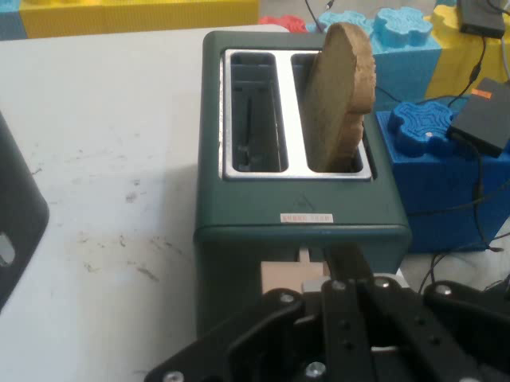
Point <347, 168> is 5.7 inches above the work surface.
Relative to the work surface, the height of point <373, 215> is 6.2 inches.
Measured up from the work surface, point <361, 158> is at 6.2 inches.
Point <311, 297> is 9.5 inches above the work surface.
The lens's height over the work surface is 14.6 inches.
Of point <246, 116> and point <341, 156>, point <246, 116> is lower.
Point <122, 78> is 0.0 inches above the work surface.
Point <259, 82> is 5.1 inches above the work surface.
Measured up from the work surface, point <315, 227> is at 6.2 inches.
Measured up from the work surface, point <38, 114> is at 0.0 inches.
